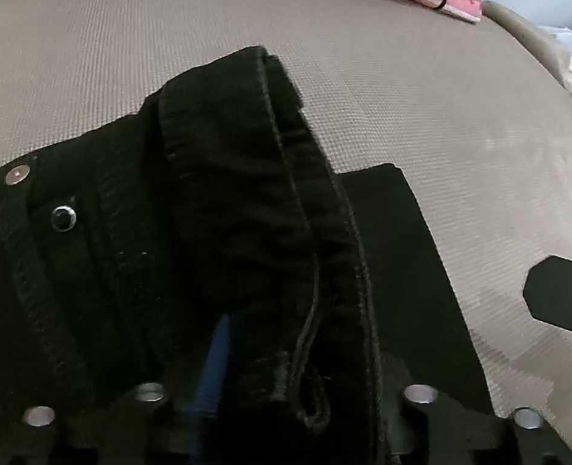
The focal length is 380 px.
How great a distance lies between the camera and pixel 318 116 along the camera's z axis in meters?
0.250

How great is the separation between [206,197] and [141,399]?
0.215 feet

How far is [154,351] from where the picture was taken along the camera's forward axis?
4.91 inches

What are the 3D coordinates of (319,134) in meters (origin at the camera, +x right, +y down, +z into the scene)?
(0.022, -0.065, 0.241)

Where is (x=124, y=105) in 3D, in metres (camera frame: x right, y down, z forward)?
(-0.104, -0.081, 0.216)

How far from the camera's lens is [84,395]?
0.398 ft

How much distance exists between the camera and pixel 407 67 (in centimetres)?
31.7

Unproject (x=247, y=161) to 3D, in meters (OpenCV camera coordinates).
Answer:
(-0.012, -0.022, 0.115)

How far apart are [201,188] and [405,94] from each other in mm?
240

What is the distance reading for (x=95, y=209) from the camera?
0.125 metres

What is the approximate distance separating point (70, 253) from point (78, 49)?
20.0 cm

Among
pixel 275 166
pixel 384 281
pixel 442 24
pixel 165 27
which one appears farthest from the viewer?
pixel 442 24

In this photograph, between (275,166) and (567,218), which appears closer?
(275,166)

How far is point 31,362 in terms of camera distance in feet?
0.398

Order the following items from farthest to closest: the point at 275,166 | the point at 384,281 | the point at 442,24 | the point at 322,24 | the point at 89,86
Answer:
the point at 442,24
the point at 322,24
the point at 89,86
the point at 384,281
the point at 275,166

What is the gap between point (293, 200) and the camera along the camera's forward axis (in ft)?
0.366

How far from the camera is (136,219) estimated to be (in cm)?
12.4

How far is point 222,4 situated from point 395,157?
0.711 ft

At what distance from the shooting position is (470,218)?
23.9 centimetres

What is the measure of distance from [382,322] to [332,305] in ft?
0.285

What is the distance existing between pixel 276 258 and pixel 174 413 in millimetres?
55

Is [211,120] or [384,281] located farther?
[384,281]

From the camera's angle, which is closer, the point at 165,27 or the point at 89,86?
the point at 89,86
